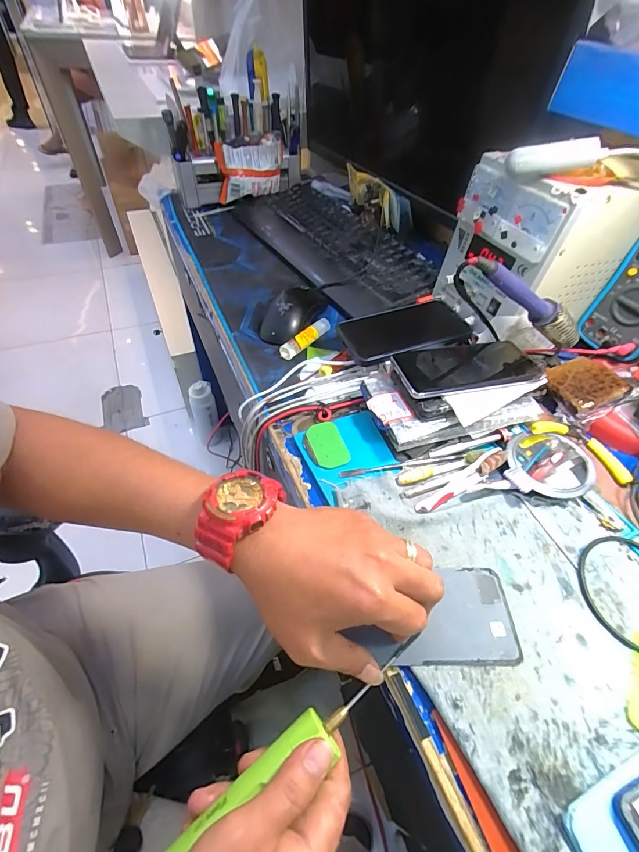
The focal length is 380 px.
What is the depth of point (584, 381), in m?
0.429
